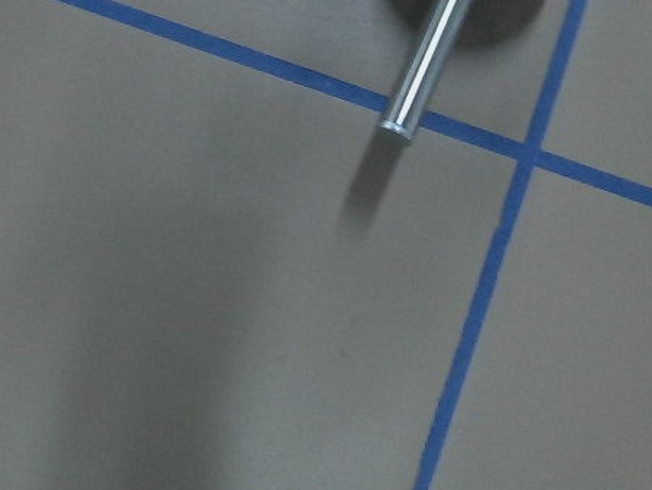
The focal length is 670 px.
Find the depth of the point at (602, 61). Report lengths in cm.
I'd estimate 38.5 cm.
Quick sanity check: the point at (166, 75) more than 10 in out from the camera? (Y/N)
Y
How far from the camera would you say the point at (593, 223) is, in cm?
Depth: 38.4 cm.
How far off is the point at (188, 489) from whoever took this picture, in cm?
36.4 cm, roughly.
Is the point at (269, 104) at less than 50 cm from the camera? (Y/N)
Y
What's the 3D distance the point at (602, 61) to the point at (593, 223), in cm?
roughly 9.2 cm
